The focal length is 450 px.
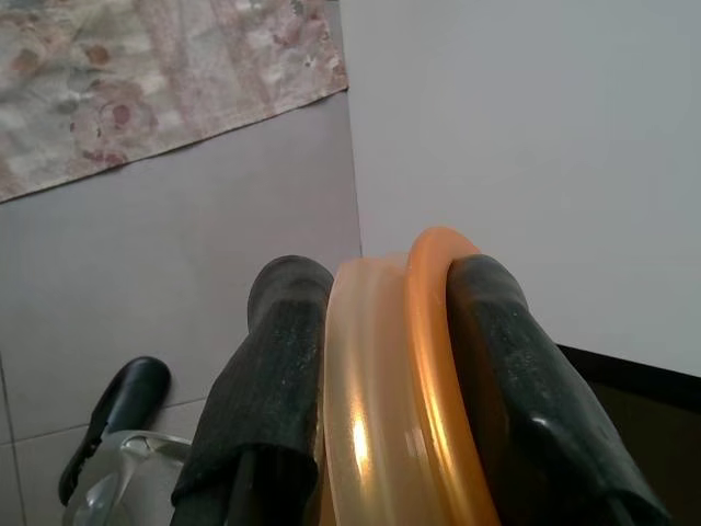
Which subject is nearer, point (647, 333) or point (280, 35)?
point (647, 333)

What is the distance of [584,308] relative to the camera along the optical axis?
367 millimetres

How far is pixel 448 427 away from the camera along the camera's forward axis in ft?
0.20

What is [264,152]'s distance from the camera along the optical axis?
0.65 m

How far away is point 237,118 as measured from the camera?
63.5cm

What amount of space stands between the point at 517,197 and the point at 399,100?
0.24m

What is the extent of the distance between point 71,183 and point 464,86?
19.60 inches

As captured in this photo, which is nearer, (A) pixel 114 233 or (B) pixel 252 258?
(A) pixel 114 233

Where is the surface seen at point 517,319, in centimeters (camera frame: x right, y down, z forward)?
(2.5, 0.9, 6.8)

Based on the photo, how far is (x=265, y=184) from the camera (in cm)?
65.8

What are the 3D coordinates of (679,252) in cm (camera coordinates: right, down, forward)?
(21.7, -0.8, 29.5)

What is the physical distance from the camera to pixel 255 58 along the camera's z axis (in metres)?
0.64

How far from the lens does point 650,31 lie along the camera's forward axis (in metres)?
0.29

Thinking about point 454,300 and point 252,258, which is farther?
point 252,258

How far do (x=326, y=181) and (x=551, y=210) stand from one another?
1.283 feet

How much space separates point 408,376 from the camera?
66mm

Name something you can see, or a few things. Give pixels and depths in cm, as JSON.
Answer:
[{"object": "floor tiles", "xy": [186, 284], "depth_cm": 62.3}]

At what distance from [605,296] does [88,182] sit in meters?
0.60
